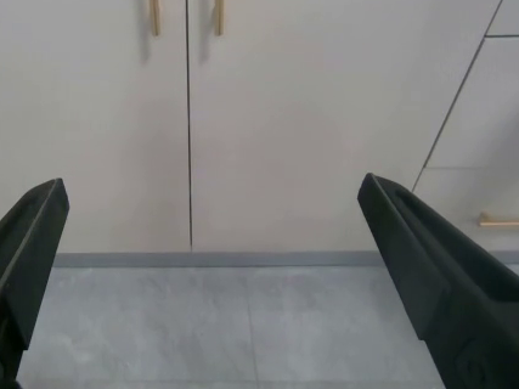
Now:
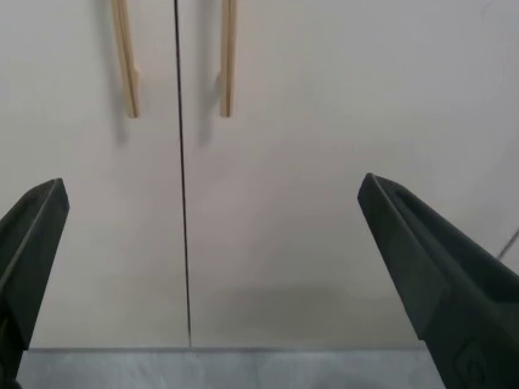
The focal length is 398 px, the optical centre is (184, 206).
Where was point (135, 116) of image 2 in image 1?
[156, 34]
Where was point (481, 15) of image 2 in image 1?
out of view
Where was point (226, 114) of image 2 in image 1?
[219, 32]
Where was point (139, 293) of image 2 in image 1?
[152, 192]
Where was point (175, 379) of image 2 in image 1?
[178, 286]
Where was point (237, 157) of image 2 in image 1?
[225, 68]
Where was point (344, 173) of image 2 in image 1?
[300, 83]
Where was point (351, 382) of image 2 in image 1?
[322, 288]
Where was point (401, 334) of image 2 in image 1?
[359, 241]
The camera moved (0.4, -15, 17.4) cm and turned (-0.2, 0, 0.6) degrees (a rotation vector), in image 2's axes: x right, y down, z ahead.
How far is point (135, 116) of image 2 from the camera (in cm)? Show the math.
In image 1: (156, 34)
Lens distortion: small
With the camera's turn undone = (156, 34) rotated by (0.2, 0, -0.6) degrees = (154, 33)
Parallax in y = 33 - 116 = -83 px
Pixels from centre = 33 - 206 = -173 px
Depth = (focal length · move down - pixels from centre · move ahead) / parallax = (398 · (-15) - (-173) · 17.4) / (-83) = (-5970 - (-3010.2)) / (-83) = -2959.8 / (-83) = 35.7 cm
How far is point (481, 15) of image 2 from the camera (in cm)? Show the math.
In image 1: out of view, so can't triangulate
Depth by eye ≈ 29.6 cm
